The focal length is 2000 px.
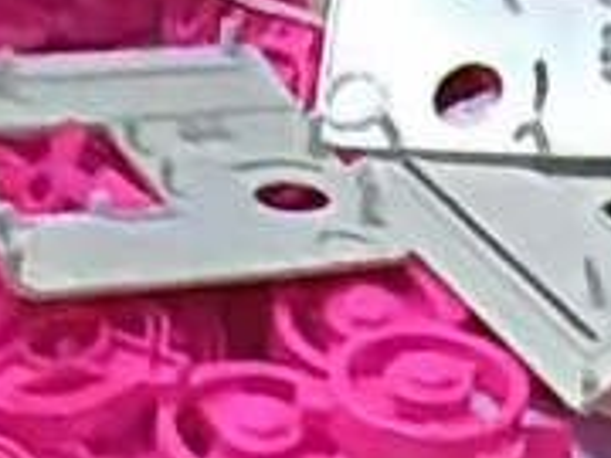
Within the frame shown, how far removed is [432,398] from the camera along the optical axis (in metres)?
0.472

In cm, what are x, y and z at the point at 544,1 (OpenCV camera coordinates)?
(6.9, -6.6, 57.5)

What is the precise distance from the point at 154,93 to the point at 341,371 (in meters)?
0.149

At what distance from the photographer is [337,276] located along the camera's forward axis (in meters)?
0.521

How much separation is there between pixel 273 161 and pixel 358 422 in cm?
12.1

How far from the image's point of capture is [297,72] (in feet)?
2.063

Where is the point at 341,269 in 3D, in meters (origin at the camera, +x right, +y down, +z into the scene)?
(0.009, 0.011, 0.522)

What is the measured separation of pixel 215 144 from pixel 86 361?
0.109 meters

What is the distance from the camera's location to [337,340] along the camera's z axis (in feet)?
1.679

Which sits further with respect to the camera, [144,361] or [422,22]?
[422,22]

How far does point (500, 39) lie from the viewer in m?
0.579

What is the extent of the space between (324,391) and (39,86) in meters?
0.160

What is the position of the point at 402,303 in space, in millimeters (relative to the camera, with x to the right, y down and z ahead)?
(25, 19, 523)

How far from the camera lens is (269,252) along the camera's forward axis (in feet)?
1.709

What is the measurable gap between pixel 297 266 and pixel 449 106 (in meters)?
0.087

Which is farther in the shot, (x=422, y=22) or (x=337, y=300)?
(x=422, y=22)

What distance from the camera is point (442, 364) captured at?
48.9 centimetres

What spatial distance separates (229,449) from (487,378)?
68 millimetres

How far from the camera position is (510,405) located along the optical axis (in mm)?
481

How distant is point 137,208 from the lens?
53.3 centimetres
